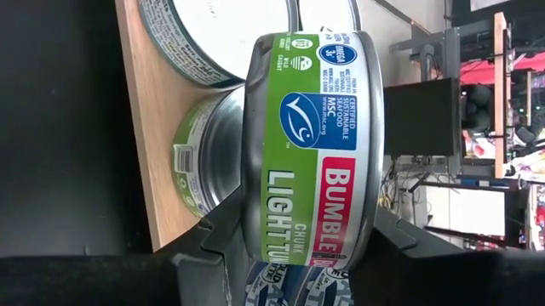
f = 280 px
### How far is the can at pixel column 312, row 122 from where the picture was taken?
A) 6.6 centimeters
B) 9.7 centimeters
A

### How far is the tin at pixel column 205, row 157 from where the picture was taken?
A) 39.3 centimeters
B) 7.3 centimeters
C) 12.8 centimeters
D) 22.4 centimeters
C

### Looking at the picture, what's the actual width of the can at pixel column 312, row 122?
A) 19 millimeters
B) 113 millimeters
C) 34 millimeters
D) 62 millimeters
C

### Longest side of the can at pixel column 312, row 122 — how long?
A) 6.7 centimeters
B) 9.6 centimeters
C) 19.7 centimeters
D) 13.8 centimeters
A

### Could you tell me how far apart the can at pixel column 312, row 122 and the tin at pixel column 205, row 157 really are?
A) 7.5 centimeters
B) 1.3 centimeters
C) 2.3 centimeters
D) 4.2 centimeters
A

